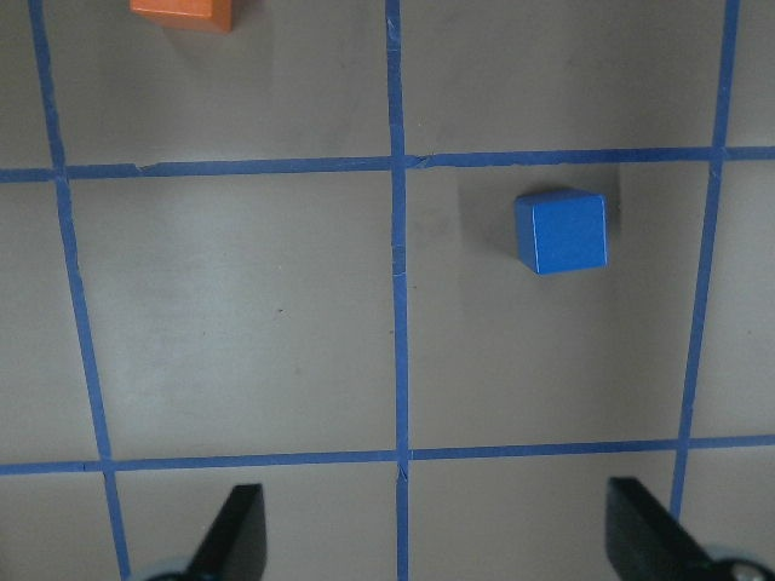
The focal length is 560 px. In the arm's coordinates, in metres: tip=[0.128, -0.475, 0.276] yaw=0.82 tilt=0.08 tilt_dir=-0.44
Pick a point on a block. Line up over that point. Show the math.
Block: at (561, 224)
Where the gripper would land: (397, 298)
Gap right in the image ≈ 0.110 m
Gap up in the image ≈ 0.058 m
Image right, in the arm's axes = (cos(yaw), sin(yaw)) = (cos(0.82), sin(0.82)) = (0.682, 0.731)
Image up, in the arm's axes = (-sin(yaw), cos(yaw)) = (-0.731, 0.682)
Move = gap right * image right + gap up * image up = 0.110 * (0.682, 0.731) + 0.058 * (-0.731, 0.682) = (0.033, 0.120) m
New position = tip + move = (0.128, -0.475) + (0.033, 0.120) = (0.161, -0.355) m
Distance to move = sqrt(0.033^2 + 0.120^2) = 0.124 m
Lined up to begin with (within 0.02 m)? 0.124 >= 0.02, so no
